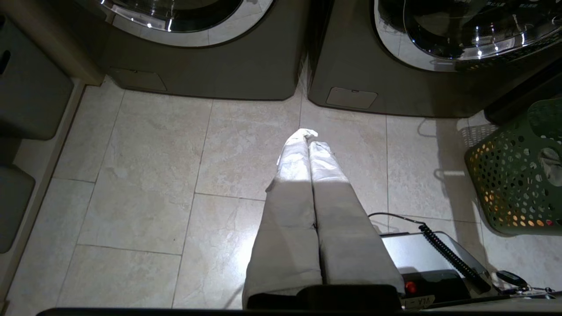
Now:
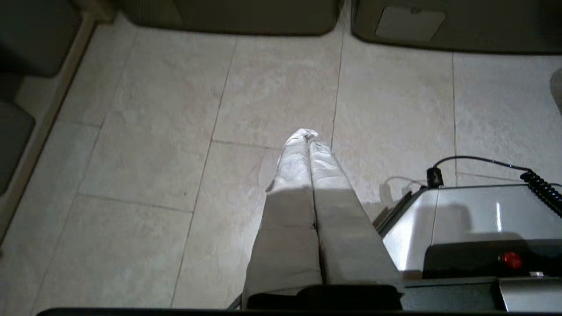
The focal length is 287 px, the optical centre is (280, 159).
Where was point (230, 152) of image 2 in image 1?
[211, 202]
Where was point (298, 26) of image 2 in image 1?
[264, 95]
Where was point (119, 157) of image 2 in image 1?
[113, 210]
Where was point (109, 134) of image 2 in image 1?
[104, 189]
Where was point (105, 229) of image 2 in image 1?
[104, 275]
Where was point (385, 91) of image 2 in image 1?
[335, 147]
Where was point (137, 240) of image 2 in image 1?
[134, 282]
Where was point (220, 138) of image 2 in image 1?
[201, 191]
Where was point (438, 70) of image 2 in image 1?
[375, 129]
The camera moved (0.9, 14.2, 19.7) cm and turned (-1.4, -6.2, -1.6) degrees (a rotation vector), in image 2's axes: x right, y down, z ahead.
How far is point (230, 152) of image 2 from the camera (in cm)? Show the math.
Same point in image 1: (211, 202)
Lens distortion: small
Corrected for the turn = (211, 202) rotated by (1.4, 6.2, 1.6) degrees = (242, 193)
Parallax in y = 193 − 152 = 41 px
Pixels from centre = 193 − 159 = 34 px
Depth = (focal length × move down − pixels from centre × move ahead) / parallax = (287 × 14.2 − 34 × 19.7) / 41 = (4075.4 − 669.8) / 41 = 3405.6 / 41 = 83.1 cm
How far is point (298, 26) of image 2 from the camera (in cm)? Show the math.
Same point in image 1: (264, 95)
Lens distortion: small
Corrected for the turn = (264, 95) rotated by (1.4, 6.2, 1.6) degrees = (297, 88)
Parallax in y = 88 − 26 = 62 px
Pixels from centre = 88 − 159 = -71 px
Depth = (focal length × move down − pixels from centre × move ahead) / parallax = (287 × 14.2 − (-71) × 19.7) / 62 = (4075.4 − (-1398.7)) / 62 = 5474.1 / 62 = 88.3 cm
